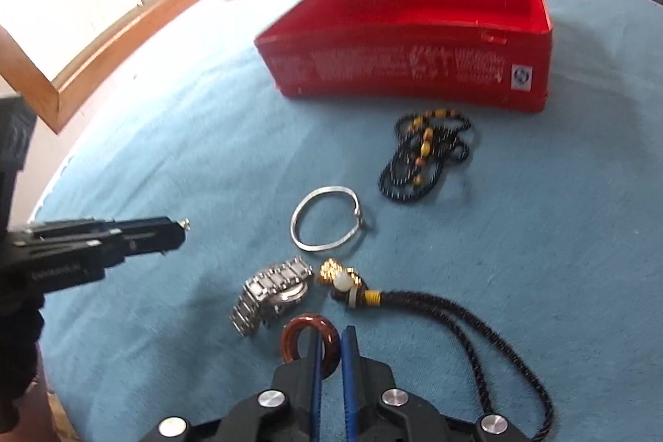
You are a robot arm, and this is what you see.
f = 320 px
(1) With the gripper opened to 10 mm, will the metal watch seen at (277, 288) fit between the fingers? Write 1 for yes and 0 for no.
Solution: 0
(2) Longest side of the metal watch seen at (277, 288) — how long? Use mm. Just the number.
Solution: 56
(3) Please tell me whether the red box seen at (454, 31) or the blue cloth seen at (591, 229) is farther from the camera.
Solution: red box
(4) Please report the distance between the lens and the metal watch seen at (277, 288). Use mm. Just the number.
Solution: 171
